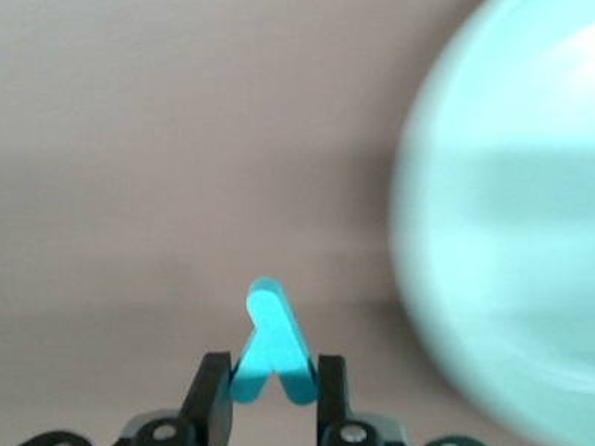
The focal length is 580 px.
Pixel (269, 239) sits 9.0 inches from the camera.
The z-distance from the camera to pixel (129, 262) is 9.2 inches.
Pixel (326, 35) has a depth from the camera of 8.2 inches.
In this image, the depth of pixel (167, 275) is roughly 9.3 inches.
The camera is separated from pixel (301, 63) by 8.4 inches.
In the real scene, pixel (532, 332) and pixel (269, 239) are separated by 4.3 inches, point to point.
